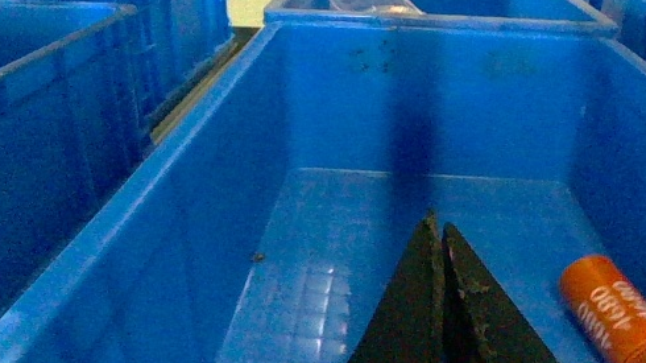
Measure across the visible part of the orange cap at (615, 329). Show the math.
Actual size ≈ 4.0 cm
Edges: (597, 346), (645, 303)
Apparent size = √((645 − 597)² + (346 − 303)²) = 64 px
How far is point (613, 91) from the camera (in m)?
0.444
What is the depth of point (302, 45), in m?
0.494
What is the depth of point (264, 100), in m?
0.433
